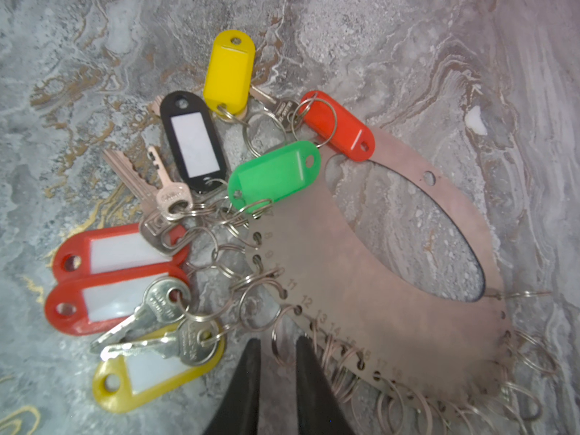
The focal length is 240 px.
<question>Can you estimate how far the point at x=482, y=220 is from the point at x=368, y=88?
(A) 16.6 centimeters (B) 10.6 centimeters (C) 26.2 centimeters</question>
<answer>(B) 10.6 centimeters</answer>
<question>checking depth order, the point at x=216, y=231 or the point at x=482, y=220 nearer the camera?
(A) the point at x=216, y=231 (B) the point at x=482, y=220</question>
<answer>(A) the point at x=216, y=231</answer>
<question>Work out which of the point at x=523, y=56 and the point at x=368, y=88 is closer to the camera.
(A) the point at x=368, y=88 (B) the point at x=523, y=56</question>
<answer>(A) the point at x=368, y=88</answer>
